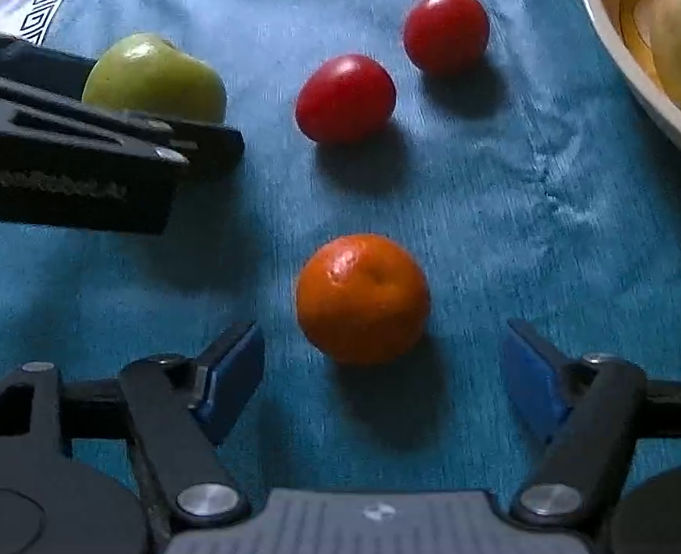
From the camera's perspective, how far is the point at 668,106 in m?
0.145

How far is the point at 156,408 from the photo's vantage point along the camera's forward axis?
8.4 cm

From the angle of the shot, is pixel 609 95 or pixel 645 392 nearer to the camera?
pixel 645 392

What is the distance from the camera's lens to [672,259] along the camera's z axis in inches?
6.28

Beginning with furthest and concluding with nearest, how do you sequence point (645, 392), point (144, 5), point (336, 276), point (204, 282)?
point (144, 5), point (204, 282), point (336, 276), point (645, 392)

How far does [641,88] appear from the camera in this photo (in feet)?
0.490

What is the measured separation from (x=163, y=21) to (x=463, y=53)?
0.505 feet

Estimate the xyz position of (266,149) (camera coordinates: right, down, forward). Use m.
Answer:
(-0.028, -0.047, 0.213)

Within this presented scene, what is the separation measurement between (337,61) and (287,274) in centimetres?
7.5

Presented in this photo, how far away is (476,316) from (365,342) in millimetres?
38

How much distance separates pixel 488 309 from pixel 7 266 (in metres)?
0.192

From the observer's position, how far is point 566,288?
16.7 centimetres

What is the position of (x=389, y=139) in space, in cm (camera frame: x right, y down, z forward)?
(1.7, -4.9, 20.3)

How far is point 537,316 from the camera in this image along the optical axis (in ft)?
0.546

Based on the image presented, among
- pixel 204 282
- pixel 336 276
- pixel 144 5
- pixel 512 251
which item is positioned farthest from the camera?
pixel 144 5

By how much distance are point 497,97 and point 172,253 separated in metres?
0.131

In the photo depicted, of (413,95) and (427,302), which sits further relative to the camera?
(413,95)

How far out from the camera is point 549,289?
0.168m

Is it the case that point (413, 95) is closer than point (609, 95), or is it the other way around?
point (609, 95)

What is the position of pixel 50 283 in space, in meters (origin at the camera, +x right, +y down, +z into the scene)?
(-0.114, 0.006, 0.211)

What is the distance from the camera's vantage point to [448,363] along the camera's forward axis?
16.8 cm

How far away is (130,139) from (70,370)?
0.100 m

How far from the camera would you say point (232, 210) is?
0.206 m
